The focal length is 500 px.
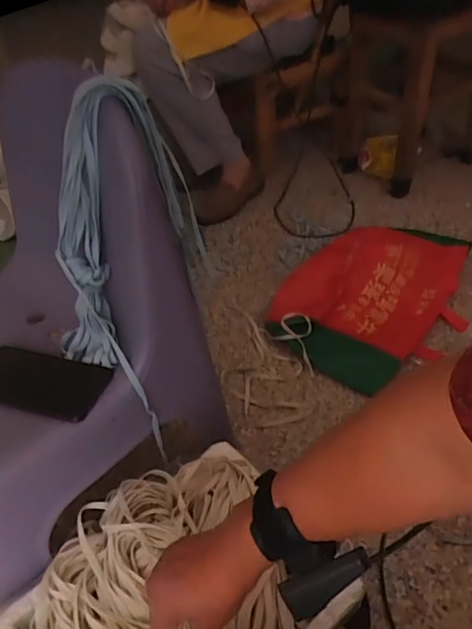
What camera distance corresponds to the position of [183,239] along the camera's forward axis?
0.60 metres

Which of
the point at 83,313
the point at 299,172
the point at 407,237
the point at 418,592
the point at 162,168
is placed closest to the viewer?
the point at 162,168

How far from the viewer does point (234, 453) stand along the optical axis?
2.198 feet

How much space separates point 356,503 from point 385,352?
649mm

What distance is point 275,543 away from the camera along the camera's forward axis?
0.38 m

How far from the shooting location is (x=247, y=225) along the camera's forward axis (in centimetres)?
133.9

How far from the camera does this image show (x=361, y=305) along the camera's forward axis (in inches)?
41.46

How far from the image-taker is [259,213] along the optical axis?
53.88 inches

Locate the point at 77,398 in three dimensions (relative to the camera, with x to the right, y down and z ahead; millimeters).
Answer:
(-179, 95, 565)

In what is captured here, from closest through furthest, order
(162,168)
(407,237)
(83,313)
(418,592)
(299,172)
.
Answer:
(162,168) → (83,313) → (418,592) → (407,237) → (299,172)

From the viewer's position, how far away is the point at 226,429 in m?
0.70

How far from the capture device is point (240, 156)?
54.45 inches

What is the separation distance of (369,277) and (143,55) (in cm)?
77.9

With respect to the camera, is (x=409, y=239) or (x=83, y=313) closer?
(x=83, y=313)

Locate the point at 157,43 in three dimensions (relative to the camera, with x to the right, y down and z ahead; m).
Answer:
(-0.190, -0.651, 1.204)

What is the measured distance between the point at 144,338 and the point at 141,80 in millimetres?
994

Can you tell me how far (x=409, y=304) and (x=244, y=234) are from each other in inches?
18.78

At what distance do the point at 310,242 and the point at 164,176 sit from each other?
0.70 metres

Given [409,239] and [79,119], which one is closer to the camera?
[79,119]

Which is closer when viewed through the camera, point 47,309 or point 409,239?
point 47,309

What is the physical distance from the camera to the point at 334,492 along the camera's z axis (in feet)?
1.13

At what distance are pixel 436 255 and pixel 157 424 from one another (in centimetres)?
74.8

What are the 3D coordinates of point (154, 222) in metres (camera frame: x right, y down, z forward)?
(-0.087, -0.098, 0.531)
